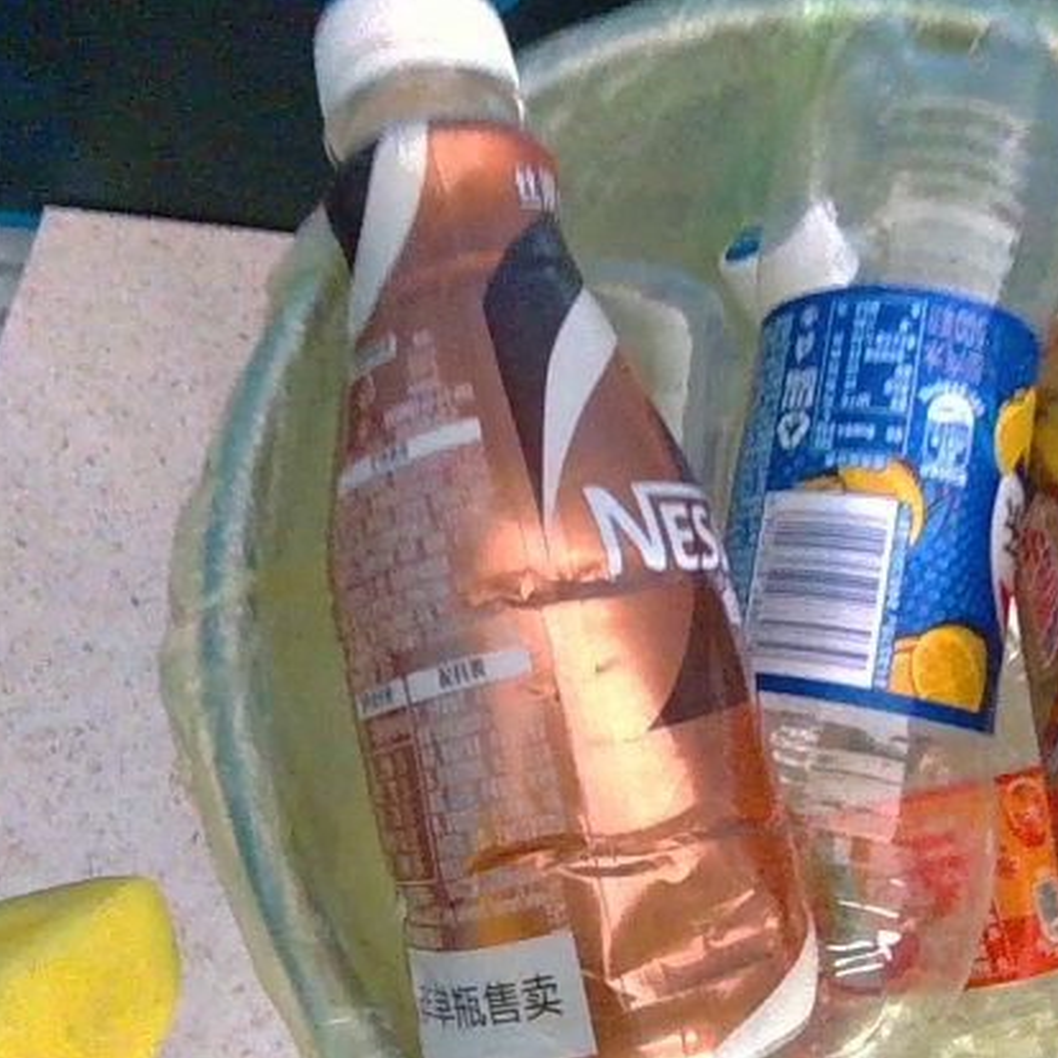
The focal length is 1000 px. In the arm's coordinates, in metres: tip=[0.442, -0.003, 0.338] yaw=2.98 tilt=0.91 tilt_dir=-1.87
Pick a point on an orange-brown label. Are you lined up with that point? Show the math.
Orange-brown label: pixel (1026, 939)
Spot straight below the gripper: (624, 948)
Error right in the picture: about 0.094 m
Error up in the picture: about 0.007 m
Picture right, in the arm's axes = (cos(yaw), sin(yaw)) = (cos(2.98), sin(2.98)) = (-0.987, 0.161)
Picture up, in the arm's axes = (-sin(yaw), cos(yaw)) = (-0.161, -0.987)
Move = error right * picture right + error up * picture up = 0.094 * (-0.987, 0.161) + 0.007 * (-0.161, -0.987) = (-0.094, 0.008) m
Target = tip + move = (0.442, -0.003) + (-0.094, 0.008) = (0.348, 0.005) m
Distance to move = sqrt((-0.094)^2 + 0.008^2) = 0.094 m
Lined up (within 0.02 m)? 0.094 >= 0.02, so no
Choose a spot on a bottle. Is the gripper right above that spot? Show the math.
Bottle: pixel (609, 939)
Spot straight below the gripper: (624, 948)
Error right in the picture: about -0.002 m
Error up in the picture: about 0.001 m
Picture right, in the arm's axes = (cos(yaw), sin(yaw)) = (cos(2.98), sin(2.98)) = (-0.987, 0.161)
Picture up, in the arm's axes = (-sin(yaw), cos(yaw)) = (-0.161, -0.987)
Move = error right * picture right + error up * picture up = -0.002 * (-0.987, 0.161) + 0.001 * (-0.161, -0.987) = (0.002, -0.001) m
Target = tip + move = (0.442, -0.003) + (0.002, -0.001) = (0.444, -0.004) m
Distance to move = sqrt(0.002^2 + (-0.001)^2) = 0.002 m
Lined up (within 0.02 m)? 0.002 < 0.02, so yes
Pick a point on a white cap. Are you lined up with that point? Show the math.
White cap: pixel (399, 19)
Spot straight below the gripper: (624, 948)
Error right in the picture: about -0.038 m
Error up in the picture: about 0.131 m
Picture right, in the arm's axes = (cos(yaw), sin(yaw)) = (cos(2.98), sin(2.98)) = (-0.987, 0.161)
Picture up, in the arm's axes = (-sin(yaw), cos(yaw)) = (-0.161, -0.987)
Move = error right * picture right + error up * picture up = -0.038 * (-0.987, 0.161) + 0.131 * (-0.161, -0.987) = (0.016, -0.135) m
Target = tip + move = (0.442, -0.003) + (0.016, -0.135) = (0.458, -0.138) m
Distance to move = sqrt(0.016^2 + (-0.135)^2) = 0.136 m
Lined up (within 0.02 m)? 0.136 >= 0.02, so no
